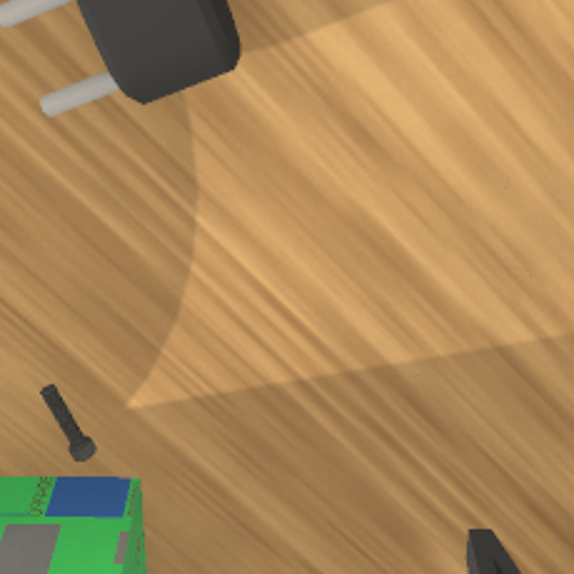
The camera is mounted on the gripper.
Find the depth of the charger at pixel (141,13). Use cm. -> about 21.0 cm
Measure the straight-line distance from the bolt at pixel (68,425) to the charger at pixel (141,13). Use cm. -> about 10.8 cm
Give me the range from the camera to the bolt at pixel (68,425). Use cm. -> about 27.5 cm
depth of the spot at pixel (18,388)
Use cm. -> about 27.6 cm
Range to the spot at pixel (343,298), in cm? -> about 26.4 cm
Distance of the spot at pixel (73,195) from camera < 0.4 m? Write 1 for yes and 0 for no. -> 1
